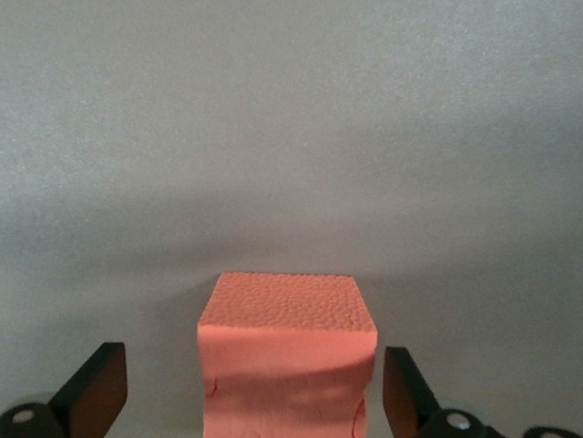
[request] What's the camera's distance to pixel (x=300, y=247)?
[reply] 193 millimeters
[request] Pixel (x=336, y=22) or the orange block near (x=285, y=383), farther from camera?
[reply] pixel (x=336, y=22)
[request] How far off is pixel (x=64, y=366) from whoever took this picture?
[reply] 203 millimeters
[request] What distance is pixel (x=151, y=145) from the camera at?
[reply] 185 millimeters
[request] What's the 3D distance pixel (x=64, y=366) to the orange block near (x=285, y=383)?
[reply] 122 millimeters
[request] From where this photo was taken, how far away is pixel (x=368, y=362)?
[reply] 140 millimeters
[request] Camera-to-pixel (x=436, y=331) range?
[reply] 200 millimeters
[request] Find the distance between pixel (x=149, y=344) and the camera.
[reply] 202 millimeters
